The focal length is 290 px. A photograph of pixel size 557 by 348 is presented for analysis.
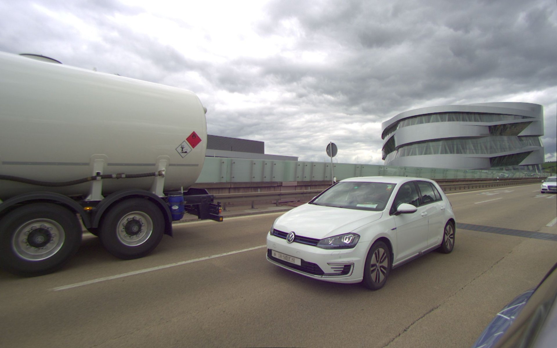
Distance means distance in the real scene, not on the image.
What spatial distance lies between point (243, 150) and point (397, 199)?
7579cm

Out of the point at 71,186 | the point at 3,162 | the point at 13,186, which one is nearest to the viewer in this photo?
the point at 3,162

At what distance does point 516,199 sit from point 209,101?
18609 millimetres

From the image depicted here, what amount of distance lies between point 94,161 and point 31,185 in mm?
915

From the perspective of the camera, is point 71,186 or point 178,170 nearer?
point 71,186

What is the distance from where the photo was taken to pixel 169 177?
19.5ft

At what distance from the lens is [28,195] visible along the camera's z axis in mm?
4449

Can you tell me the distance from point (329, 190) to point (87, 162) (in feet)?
13.9

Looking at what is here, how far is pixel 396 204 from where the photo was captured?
427cm

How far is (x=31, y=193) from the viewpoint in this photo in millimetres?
4635

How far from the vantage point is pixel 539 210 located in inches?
462

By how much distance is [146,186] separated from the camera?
5867 millimetres

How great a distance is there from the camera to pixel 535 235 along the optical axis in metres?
6.98

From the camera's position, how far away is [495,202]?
14.6 meters

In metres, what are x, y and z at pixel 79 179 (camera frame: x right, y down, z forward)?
(-3.32, 0.14, 4.90)

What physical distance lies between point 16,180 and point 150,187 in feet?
6.85

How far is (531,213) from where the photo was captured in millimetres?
10706

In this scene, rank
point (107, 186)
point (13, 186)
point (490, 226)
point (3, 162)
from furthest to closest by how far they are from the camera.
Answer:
1. point (490, 226)
2. point (107, 186)
3. point (13, 186)
4. point (3, 162)

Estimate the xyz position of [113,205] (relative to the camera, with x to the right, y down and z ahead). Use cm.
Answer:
(-272, 56, 487)

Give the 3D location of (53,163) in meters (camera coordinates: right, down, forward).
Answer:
(-3.45, -0.11, 4.49)

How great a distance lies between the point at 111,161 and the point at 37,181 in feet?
3.51

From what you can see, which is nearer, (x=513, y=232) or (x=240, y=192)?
(x=513, y=232)

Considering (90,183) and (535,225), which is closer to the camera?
(90,183)
